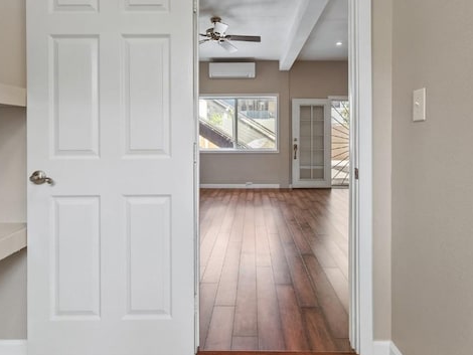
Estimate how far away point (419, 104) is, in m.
1.37
